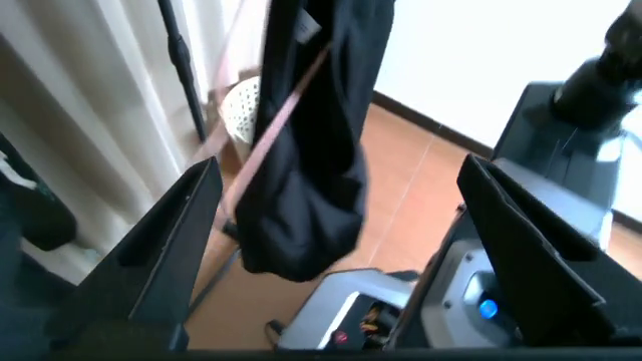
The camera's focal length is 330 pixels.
Between the spot at pixel (142, 97) and the spot at pixel (573, 49), what's closest to the camera?
=> The spot at pixel (142, 97)
Find the distance between the spot at pixel (100, 120) and the camera.
=> 0.811m
I need to know which of the spot at pixel (631, 228) and the spot at pixel (82, 53) is farther from the camera.
=> The spot at pixel (631, 228)
The spot at pixel (106, 27): less than 0.4m from camera?
=> No
